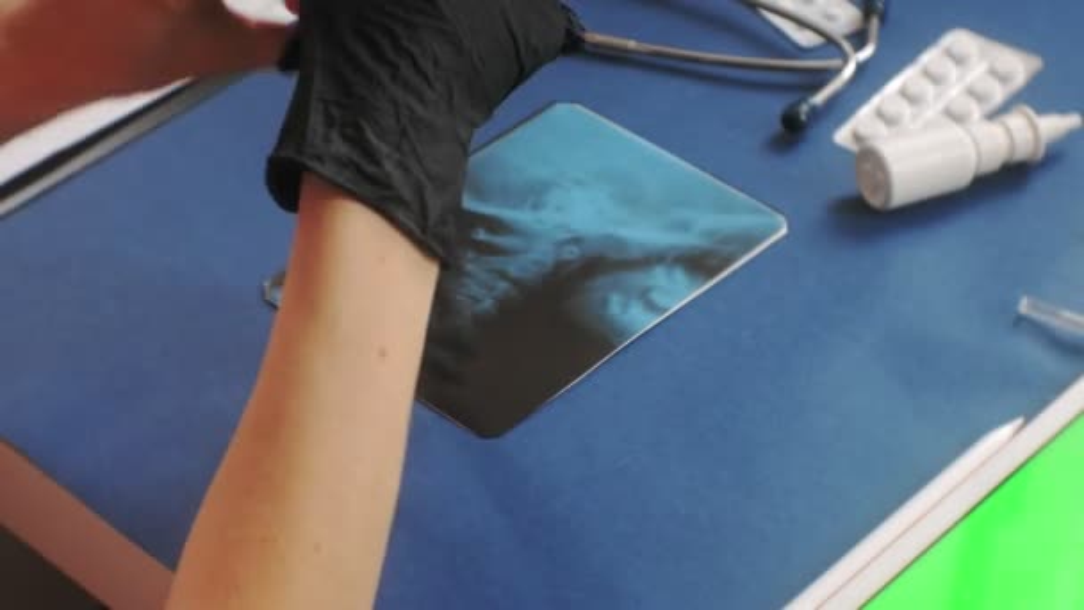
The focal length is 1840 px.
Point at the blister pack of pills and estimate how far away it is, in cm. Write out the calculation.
Pixel: (944, 88)
Endpoints: (835, 136), (1036, 56)
Size in pixels = √((1036 - 835)² + (136 - 56)²) = 216 px
Actual size ≈ 9.6 cm
Distance from the camera = focal length × actual size / size in pixels = 1840 × 9.6 / 216 = 81.8 cm
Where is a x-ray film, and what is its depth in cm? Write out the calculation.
Pixel: (573, 261)
Endpoints: (419, 389), (687, 164)
Size in pixels = √((687 - 419)² + (389 - 164)²) = 350 px
Actual size ≈ 14.3 cm
Distance from the camera = focal length × actual size / size in pixels = 1840 × 14.3 / 350 = 75.2 cm
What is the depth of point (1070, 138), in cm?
79.0
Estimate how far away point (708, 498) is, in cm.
67.0
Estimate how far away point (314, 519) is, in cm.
59.0
